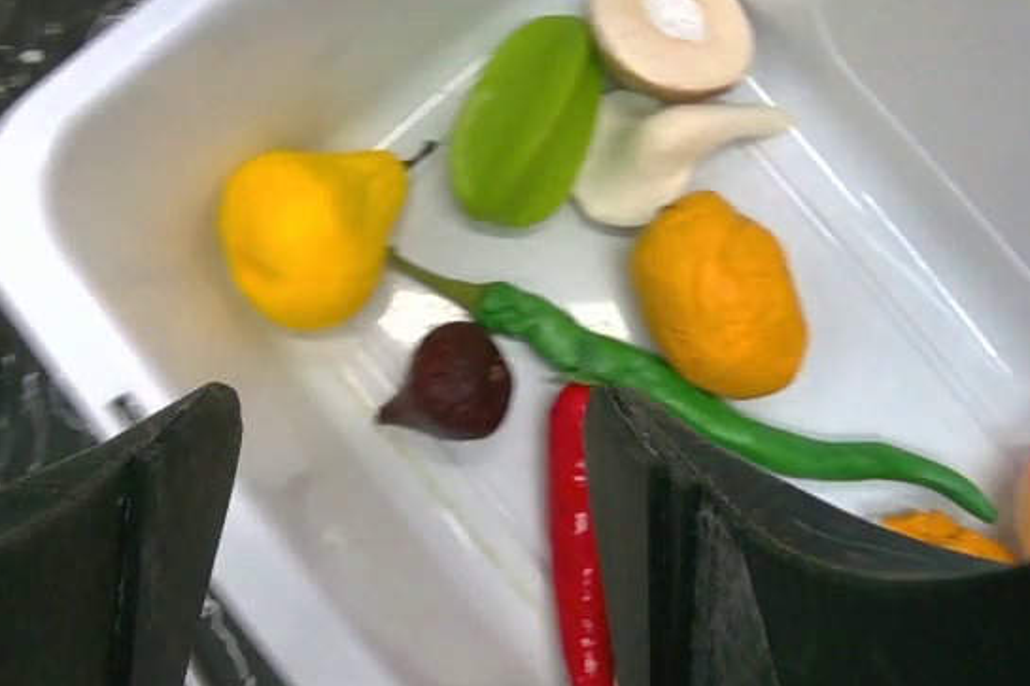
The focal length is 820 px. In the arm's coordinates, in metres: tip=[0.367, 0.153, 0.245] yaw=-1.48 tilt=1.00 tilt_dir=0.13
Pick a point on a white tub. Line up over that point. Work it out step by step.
White tub: at (1013, 127)
Where the gripper would land: (453, 402)
Offset right in the image ≈ 0.207 m
Offset up in the image ≈ 0.099 m
Image right, in the arm's axes = (cos(yaw), sin(yaw)) = (cos(-1.48), sin(-1.48)) = (0.091, -0.996)
Image up, in the arm's axes = (-sin(yaw), cos(yaw)) = (0.996, 0.091)
Move = offset right × image right + offset up × image up = 0.207 × (0.091, -0.996) + 0.099 × (0.996, 0.091) = (0.117, -0.197) m
Goal = tip + move = (0.367, 0.153) + (0.117, -0.197) = (0.484, -0.044) m
Distance to move = √(0.117² + (-0.197)²) = 0.229 m
Lined up before moving (within 0.02 m)? 0.229 ≥ 0.02, so no
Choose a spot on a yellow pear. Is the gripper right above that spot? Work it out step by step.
Yellow pear: at (310, 231)
Where the gripper would land: (453, 402)
Offset right in the image ≈ -0.052 m
Offset up in the image ≈ 0.065 m
Image right, in the arm's axes = (cos(yaw), sin(yaw)) = (cos(-1.48), sin(-1.48)) = (0.091, -0.996)
Image up, in the arm's axes = (-sin(yaw), cos(yaw)) = (0.996, 0.091)
Move = offset right × image right + offset up × image up = -0.052 × (0.091, -0.996) + 0.065 × (0.996, 0.091) = (0.060, 0.058) m
Goal = tip + move = (0.367, 0.153) + (0.060, 0.058) = (0.427, 0.211) m
Distance to move = √(0.060² + 0.058²) = 0.083 m
Lined up (within 0.02 m)? 0.083 ≥ 0.02, so no
